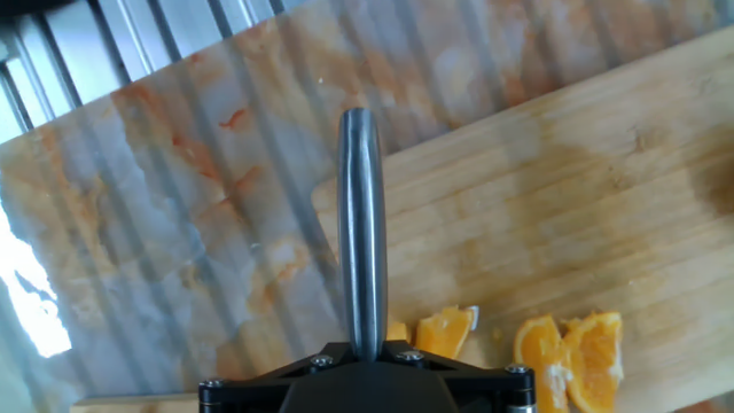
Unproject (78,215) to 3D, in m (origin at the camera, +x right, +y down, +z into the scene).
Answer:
(-0.216, 0.001, 0.383)

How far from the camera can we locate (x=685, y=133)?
345 millimetres

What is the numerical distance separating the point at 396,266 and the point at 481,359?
3.47 inches

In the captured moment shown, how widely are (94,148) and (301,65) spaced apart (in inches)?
6.38

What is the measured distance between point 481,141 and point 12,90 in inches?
13.38

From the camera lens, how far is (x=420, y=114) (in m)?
0.366

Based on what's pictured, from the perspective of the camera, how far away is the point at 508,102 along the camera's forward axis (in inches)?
14.29

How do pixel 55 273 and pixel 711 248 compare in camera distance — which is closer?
pixel 711 248

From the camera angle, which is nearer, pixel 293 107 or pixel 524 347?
pixel 524 347

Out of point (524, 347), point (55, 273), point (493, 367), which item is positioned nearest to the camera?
point (524, 347)

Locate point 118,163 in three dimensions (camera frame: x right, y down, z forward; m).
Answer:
(-0.184, -0.036, 0.378)

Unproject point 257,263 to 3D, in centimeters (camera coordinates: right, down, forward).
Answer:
(-8.5, 3.7, 38.1)

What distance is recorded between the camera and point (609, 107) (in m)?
0.345

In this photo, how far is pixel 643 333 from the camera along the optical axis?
357 millimetres

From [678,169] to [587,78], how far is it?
0.279 feet

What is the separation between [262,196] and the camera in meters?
0.377

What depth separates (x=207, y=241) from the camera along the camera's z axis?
15.01 inches

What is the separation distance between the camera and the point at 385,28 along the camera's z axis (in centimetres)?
36.2

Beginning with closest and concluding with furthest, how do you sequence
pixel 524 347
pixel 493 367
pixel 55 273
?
1. pixel 524 347
2. pixel 493 367
3. pixel 55 273

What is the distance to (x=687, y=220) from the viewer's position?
35.0 cm

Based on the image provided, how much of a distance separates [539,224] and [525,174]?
0.115 feet

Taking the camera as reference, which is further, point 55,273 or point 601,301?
point 55,273

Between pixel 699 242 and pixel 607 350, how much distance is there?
9.9 centimetres
